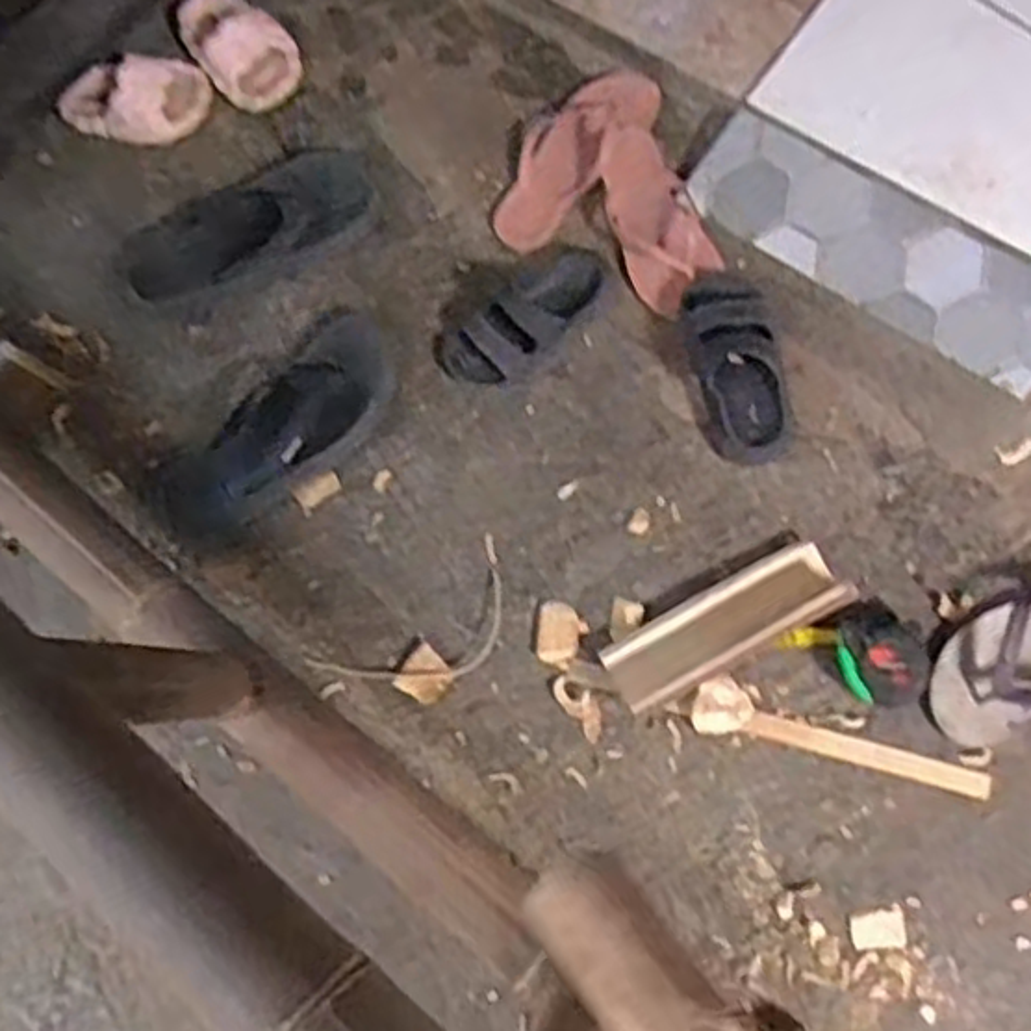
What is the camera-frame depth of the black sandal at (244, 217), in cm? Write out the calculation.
Opposite edges: (125, 283), (368, 176)
Actual size parallel to the image plane: about 28.9 cm
Size in pixels = sqrt((368 - 125)^2 + (283 - 176)^2) = 266 px
Focal length: about 1070 px
Depth = focal length * actual size / size in pixels = 1070 * 28.9 / 266 = 116.3 cm
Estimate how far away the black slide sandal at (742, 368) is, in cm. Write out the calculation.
Opposite edges: (712, 273), (759, 463)
Actual size parallel to the image plane: about 19.2 cm
Size in pixels = sqrt((759 - 712)^2 + (463 - 273)^2) = 196 px
Depth = focal length * actual size / size in pixels = 1070 * 19.2 / 196 = 104.8 cm
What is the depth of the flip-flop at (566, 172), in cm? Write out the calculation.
Opposite edges: (642, 73), (495, 234)
Actual size parallel to the image plane: about 23.5 cm
Size in pixels = sqrt((642 - 495)^2 + (234 - 73)^2) = 218 px
Depth = focal length * actual size / size in pixels = 1070 * 23.5 / 218 = 115.3 cm
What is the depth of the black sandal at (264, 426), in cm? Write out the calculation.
Opposite edges: (178, 532), (385, 336)
Actual size parallel to the image plane: about 30.2 cm
Size in pixels = sqrt((385 - 178)^2 + (532 - 336)^2) = 285 px
Depth = focal length * actual size / size in pixels = 1070 * 30.2 / 285 = 113.4 cm
